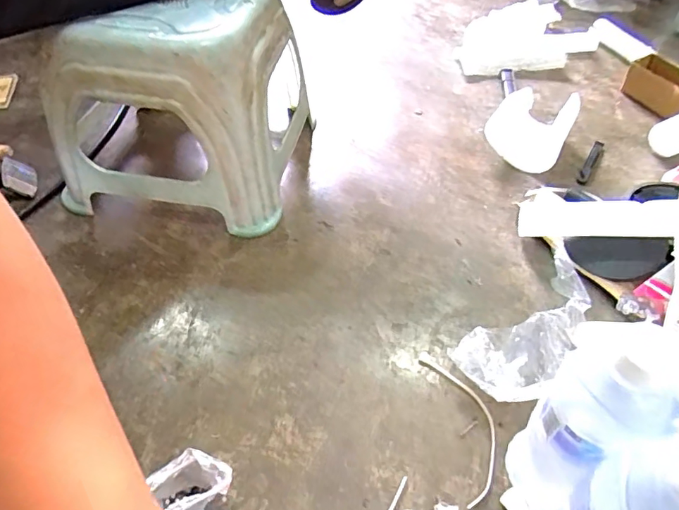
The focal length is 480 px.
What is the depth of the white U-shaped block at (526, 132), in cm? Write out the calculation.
Opposite edges: (575, 92), (536, 174)
Physical size ~ 12.7 cm
Size in pixels = sqrt((575 - 536)**2 + (174 - 92)**2) = 91 px
Distance from the camera = focal length * physical size / size in pixels = 480 * 12.7 / 91 = 67.0 cm
